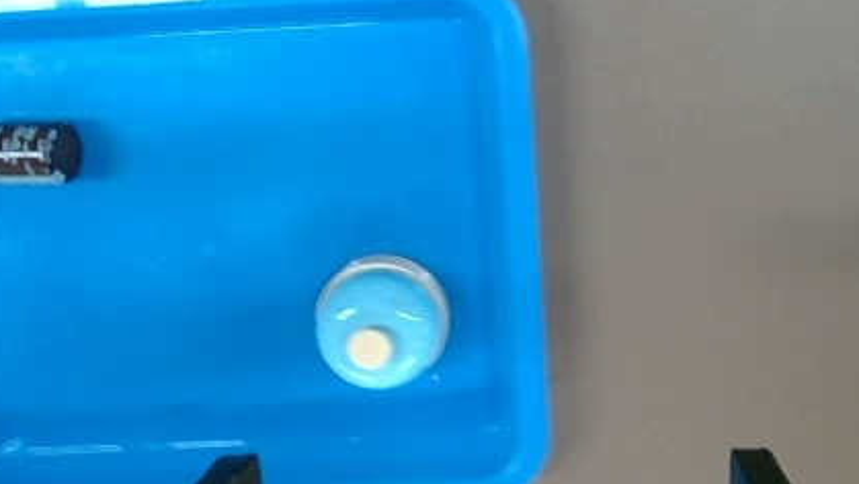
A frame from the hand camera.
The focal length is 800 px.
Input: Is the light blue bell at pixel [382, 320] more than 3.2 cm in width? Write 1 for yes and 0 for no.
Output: 1
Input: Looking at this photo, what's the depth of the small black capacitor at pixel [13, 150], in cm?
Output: Approximately 35.6 cm
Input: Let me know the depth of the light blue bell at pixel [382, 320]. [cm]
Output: Approximately 36.7 cm
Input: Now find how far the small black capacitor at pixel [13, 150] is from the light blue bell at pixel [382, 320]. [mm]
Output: Approximately 183 mm
